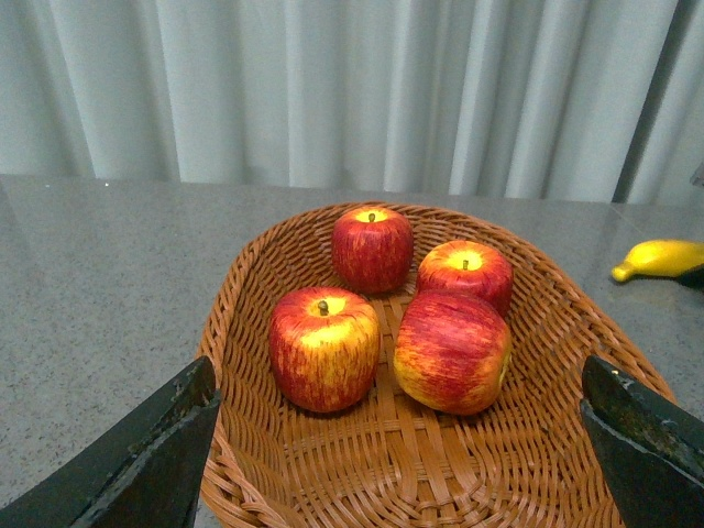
- In a depth image where larger numbers mean farther from the camera, which would have the smaller value, the yellow banana at pixel x=671, y=259 or the apple at pixel x=323, y=329?
Options: the yellow banana | the apple
- the apple
- In a copy of this image mirrored top-to-bottom, is the yellow banana at pixel x=671, y=259 to the left or right of the apple at pixel x=323, y=329?
Options: left | right
- right
- Does the yellow banana at pixel x=671, y=259 sit sideways between the apple at pixel x=323, y=329 and the image's left edge?
Options: no | yes
- no
- If both were identical tools, which would look larger to this wrist camera, the apple at pixel x=323, y=329 or the yellow banana at pixel x=671, y=259?
Options: the apple | the yellow banana
- the apple
